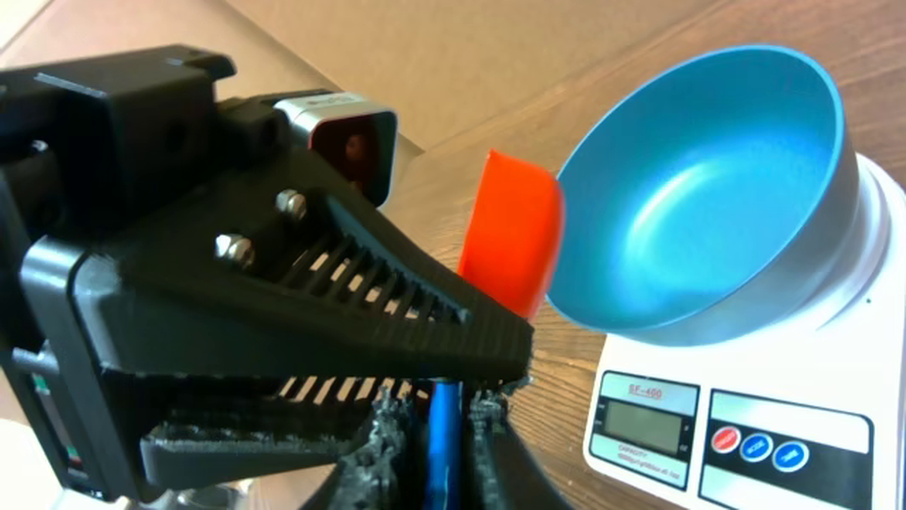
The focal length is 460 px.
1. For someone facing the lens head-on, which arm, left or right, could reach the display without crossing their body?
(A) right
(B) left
B
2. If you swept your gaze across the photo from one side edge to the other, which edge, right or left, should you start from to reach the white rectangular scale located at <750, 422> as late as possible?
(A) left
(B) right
A
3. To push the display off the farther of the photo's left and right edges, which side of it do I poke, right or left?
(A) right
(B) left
A
